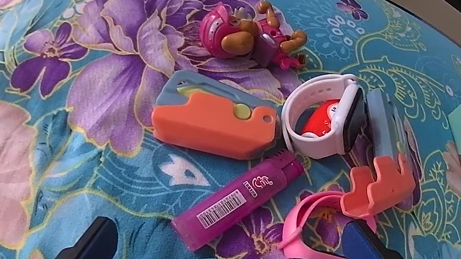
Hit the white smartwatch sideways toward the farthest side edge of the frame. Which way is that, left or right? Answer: left
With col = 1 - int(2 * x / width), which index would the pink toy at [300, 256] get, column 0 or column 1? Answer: column 0
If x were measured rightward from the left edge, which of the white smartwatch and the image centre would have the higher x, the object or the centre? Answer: the object
